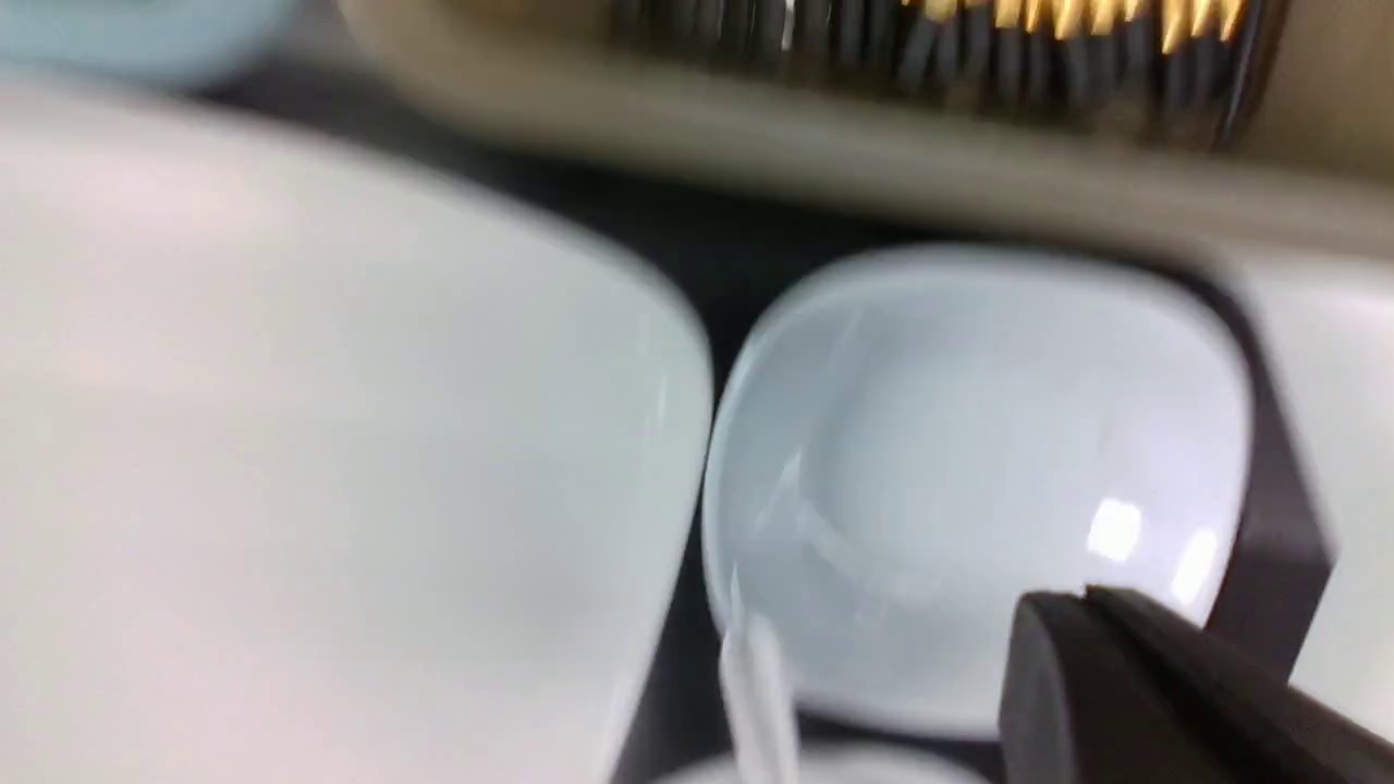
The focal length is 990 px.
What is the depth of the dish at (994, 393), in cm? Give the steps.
True span ≈ 13.7 cm
Edges: (708, 466), (1237, 518)
Span in the image = √((1237 - 708)² + (518 - 466)²) = 532 px
Depth = focal length · true span / span in the image = 990 · 13.7 / 532 = 25.5 cm
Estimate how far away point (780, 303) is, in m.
0.25
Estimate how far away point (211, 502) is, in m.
0.26
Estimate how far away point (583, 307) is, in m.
0.24
